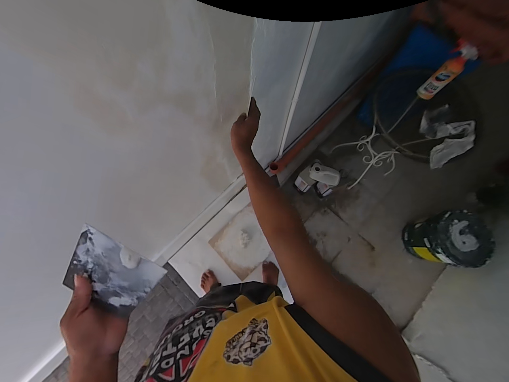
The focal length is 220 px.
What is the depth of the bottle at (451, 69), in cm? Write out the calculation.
Edge pixels: (471, 45), (425, 99)
Actual size ~ 30.0 cm
Size in pixels = sqrt((471 - 425)**2 + (99 - 45)**2) = 71 px
Distance from the camera = focal length * actual size / size in pixels = 220 * 30.0 / 71 = 93.0 cm
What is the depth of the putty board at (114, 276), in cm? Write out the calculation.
Edge pixels: (79, 236), (159, 282)
Actual size ~ 14.6 cm
Size in pixels = sqrt((159 - 79)**2 + (282 - 236)**2) = 92 px
Distance from the camera = focal length * actual size / size in pixels = 220 * 14.6 / 92 = 34.9 cm
